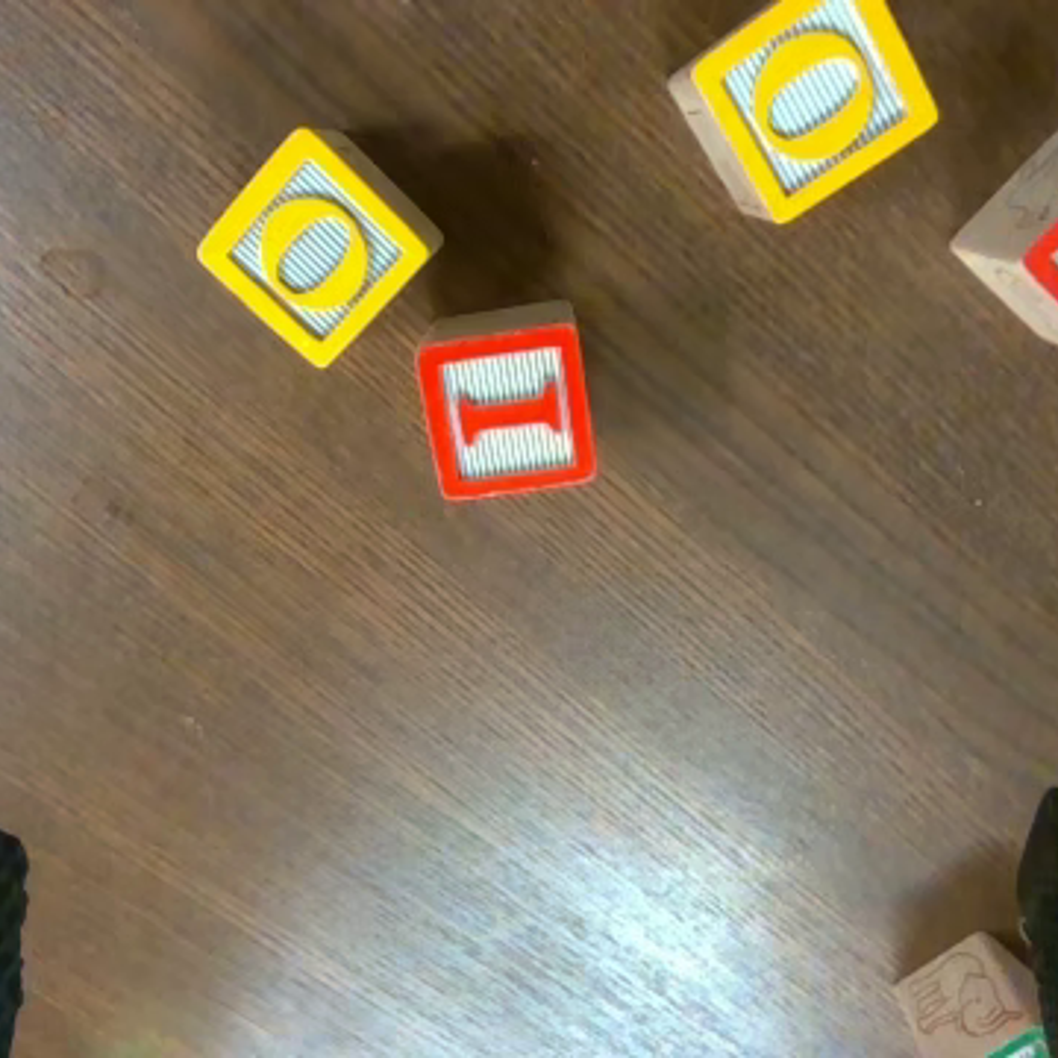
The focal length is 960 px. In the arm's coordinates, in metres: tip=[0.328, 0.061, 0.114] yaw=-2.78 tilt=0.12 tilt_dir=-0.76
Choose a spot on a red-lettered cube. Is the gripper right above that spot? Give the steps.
Red-lettered cube: at (501, 357)
Going straight down, the gripper lands at: (519, 493)
Gap right in the image ≈ -0.004 m
Gap up in the image ≈ 0.036 m
Image right, in the arm's axes = (cos(yaw), sin(yaw)) = (cos(-2.78), sin(-2.78)) = (-0.935, -0.354)
Image up, in the arm's axes = (-sin(yaw), cos(yaw)) = (0.354, -0.935)
Move = gap right * image right + gap up * image up = -0.004 * (-0.935, -0.354) + 0.036 * (0.354, -0.935) = (0.016, -0.032) m
New position = tip + move = (0.328, 0.061) + (0.016, -0.032) = (0.344, 0.029) m
Distance to move = sqrt(0.016^2 + (-0.032)^2) = 0.036 m
Lined up (within 0.02 m)? 0.036 >= 0.02, so no
